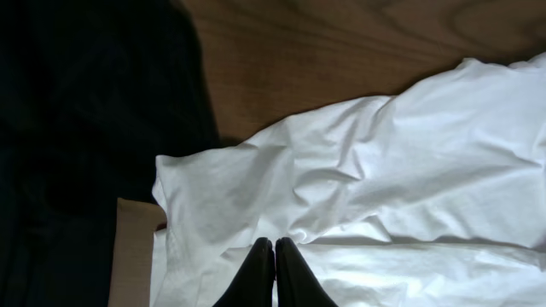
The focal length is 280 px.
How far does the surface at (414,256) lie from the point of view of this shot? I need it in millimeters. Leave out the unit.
317
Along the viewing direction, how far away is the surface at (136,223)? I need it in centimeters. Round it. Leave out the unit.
29
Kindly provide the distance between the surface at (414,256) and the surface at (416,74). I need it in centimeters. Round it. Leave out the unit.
21
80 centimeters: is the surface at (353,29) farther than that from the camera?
No.
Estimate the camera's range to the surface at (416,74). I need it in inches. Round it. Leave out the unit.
13
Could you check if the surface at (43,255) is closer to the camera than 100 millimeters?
No.
